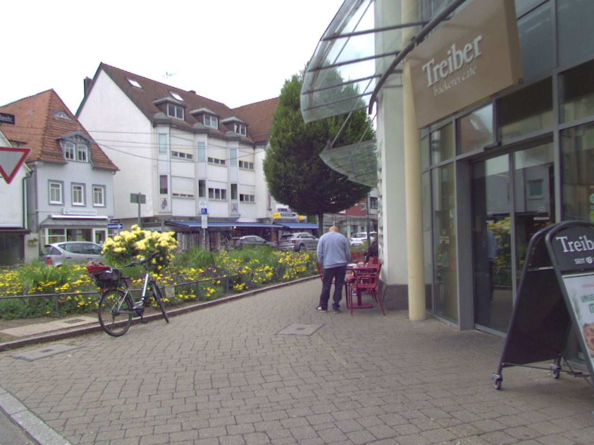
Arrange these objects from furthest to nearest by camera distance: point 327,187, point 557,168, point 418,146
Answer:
1. point 327,187
2. point 418,146
3. point 557,168

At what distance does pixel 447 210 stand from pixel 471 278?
49.9 inches

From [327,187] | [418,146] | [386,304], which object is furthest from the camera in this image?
[327,187]

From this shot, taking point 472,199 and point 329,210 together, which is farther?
point 329,210

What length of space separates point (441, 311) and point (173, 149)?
102ft

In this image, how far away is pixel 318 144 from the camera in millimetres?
18385

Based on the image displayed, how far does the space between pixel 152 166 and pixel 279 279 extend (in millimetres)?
22792

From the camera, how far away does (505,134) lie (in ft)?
18.4

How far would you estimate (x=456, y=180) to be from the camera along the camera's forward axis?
23.8 feet

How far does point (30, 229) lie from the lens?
88.1 feet

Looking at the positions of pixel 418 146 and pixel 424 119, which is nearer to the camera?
pixel 424 119

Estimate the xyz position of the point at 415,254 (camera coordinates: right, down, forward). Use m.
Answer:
(1.81, 0.48, 7.20)

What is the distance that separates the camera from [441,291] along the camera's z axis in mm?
7382

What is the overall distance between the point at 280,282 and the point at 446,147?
7.34m

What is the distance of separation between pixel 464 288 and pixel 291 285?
23.9ft

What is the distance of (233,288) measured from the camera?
447 inches

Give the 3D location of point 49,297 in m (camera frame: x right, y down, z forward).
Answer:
(-4.83, 1.41, 8.56)

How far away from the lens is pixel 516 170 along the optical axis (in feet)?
18.6

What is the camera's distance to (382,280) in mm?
9012

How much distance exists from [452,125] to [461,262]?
205cm

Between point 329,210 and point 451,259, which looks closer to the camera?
point 451,259

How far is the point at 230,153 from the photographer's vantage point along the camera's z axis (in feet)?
133

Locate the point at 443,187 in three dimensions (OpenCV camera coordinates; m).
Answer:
(2.26, -0.53, 7.34)
